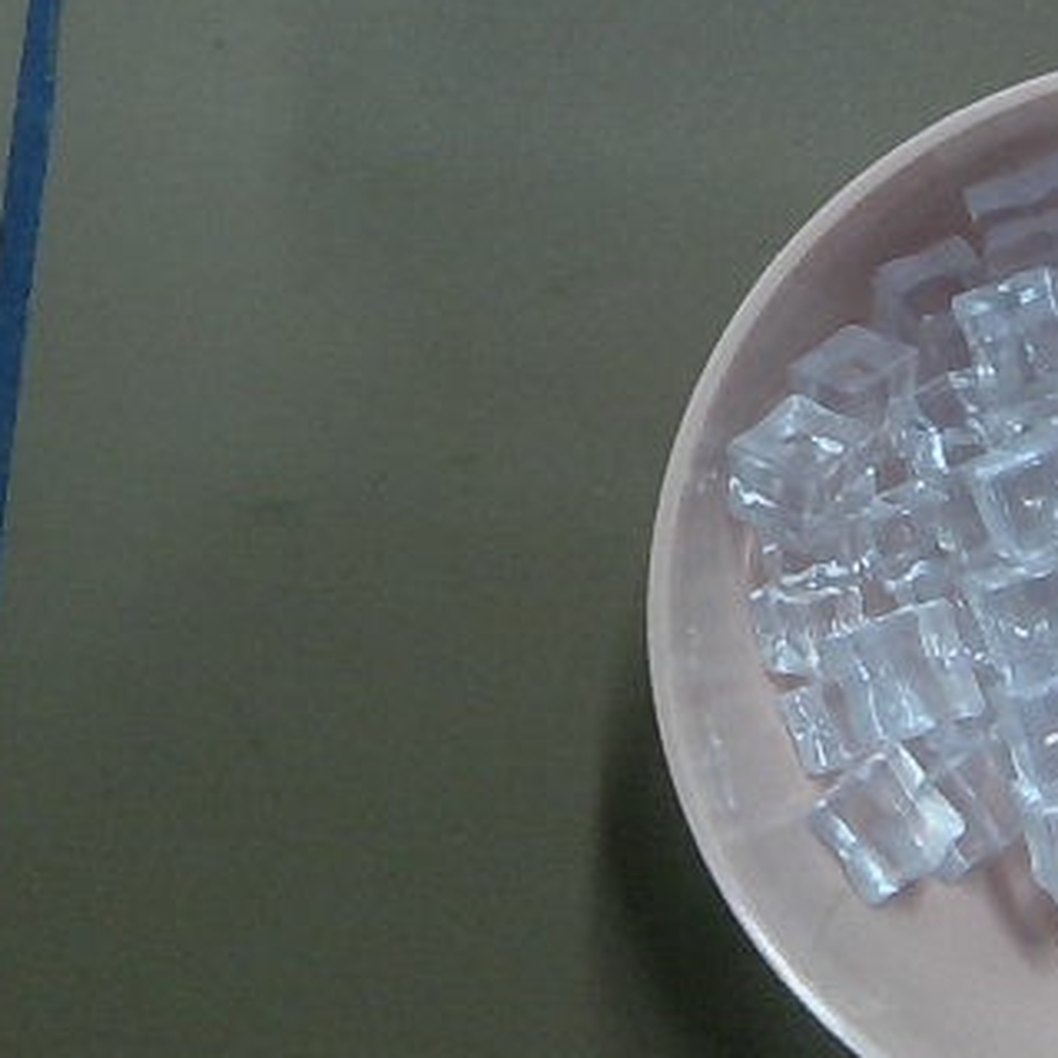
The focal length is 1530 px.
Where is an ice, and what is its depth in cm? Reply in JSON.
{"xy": [887, 820], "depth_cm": 32.3}
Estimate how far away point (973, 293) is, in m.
0.311
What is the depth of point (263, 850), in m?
0.372
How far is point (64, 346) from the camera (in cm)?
37.5
